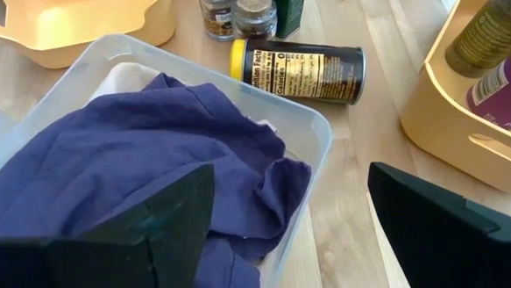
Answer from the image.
Q1. Is the pixel column number of the yellow tray @ (51, 10) lower than that of the image's centre column?
A1. yes

Q2. From the point of view of a person staring straight into this camera, is the yellow tray @ (51, 10) toward their left or right?
A2. right

Q3. Turning the image 90 degrees clockwise, in which half would the purple cloth @ (127, 144) land, bottom or top?
A3. top

